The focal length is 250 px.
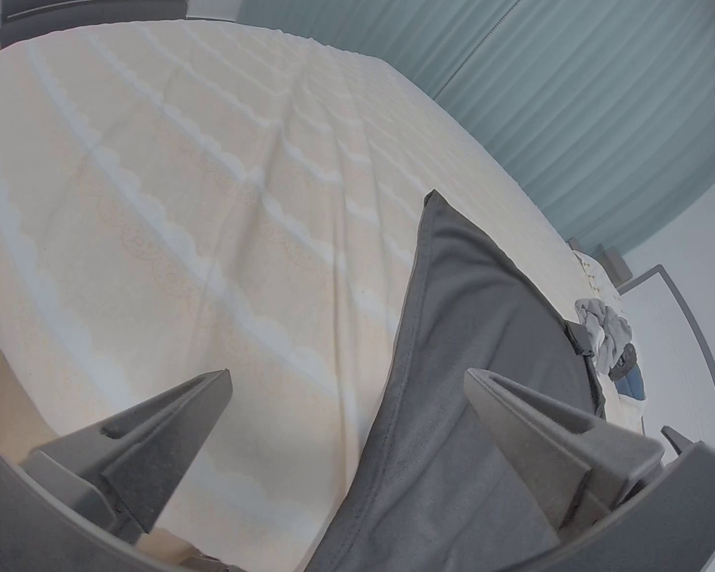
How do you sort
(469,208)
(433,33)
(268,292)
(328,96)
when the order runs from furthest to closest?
(433,33)
(469,208)
(328,96)
(268,292)

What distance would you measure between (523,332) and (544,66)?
1558 mm

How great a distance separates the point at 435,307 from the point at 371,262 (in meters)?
0.07

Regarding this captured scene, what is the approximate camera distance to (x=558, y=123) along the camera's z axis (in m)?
1.05

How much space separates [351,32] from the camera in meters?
1.11

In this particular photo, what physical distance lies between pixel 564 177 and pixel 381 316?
5.783 ft

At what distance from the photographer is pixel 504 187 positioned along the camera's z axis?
2.560 feet

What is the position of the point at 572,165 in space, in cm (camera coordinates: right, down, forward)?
(132.1, -67.6, 116.2)

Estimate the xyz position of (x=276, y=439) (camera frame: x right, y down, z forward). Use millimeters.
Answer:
(-40, 80, 118)

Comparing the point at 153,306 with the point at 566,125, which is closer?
the point at 153,306

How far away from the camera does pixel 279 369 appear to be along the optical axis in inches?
5.32

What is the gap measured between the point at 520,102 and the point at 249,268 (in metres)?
1.68

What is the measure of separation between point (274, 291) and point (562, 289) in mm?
766

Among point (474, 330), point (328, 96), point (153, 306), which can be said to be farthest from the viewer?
point (328, 96)

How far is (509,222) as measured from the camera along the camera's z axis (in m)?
0.56

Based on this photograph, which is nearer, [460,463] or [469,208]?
[460,463]

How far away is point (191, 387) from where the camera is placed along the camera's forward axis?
7.5 cm

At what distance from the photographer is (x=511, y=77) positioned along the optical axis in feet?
3.27

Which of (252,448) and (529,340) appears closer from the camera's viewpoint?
(252,448)

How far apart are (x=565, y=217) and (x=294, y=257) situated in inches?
75.82

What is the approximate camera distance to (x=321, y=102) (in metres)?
0.31

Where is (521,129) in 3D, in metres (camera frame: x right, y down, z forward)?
(0.972, -0.873, 1.161)

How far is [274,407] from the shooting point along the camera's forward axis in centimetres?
12.5
